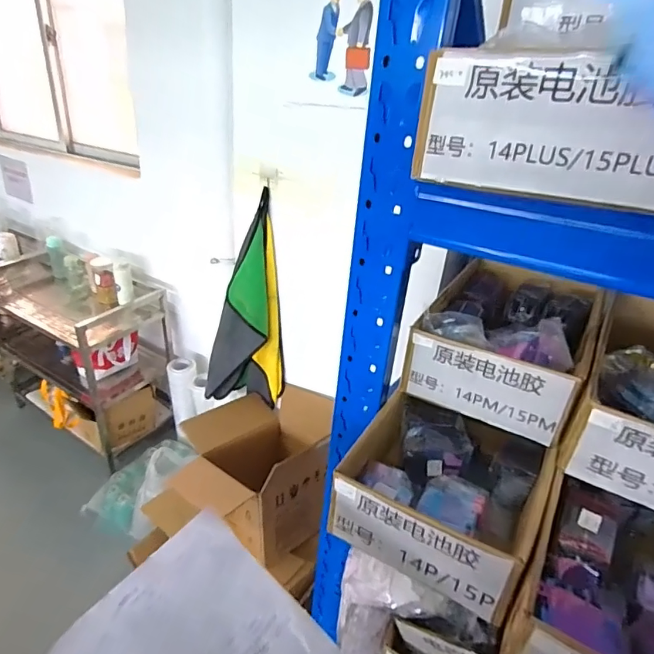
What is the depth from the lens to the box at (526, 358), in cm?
77.1
